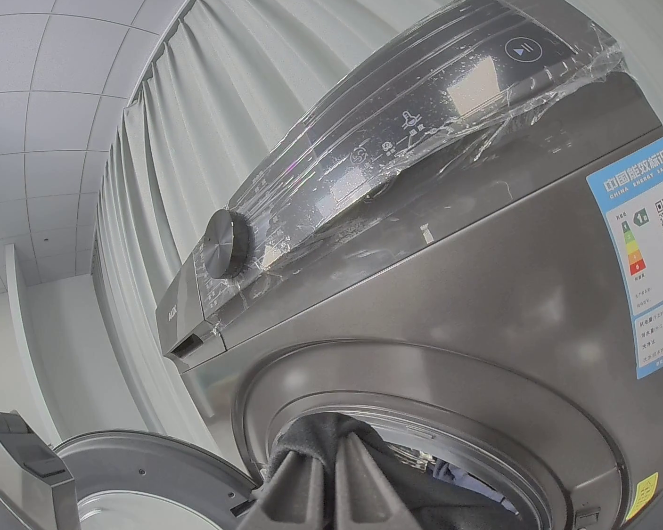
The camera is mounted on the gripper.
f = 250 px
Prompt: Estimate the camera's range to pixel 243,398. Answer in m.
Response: 0.26 metres

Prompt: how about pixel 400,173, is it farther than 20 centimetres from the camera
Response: No

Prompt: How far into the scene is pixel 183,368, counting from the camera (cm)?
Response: 33 centimetres

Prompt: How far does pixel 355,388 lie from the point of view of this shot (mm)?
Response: 176 millimetres

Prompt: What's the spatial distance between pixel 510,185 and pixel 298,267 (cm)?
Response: 13 centimetres

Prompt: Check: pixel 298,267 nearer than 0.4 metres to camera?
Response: Yes

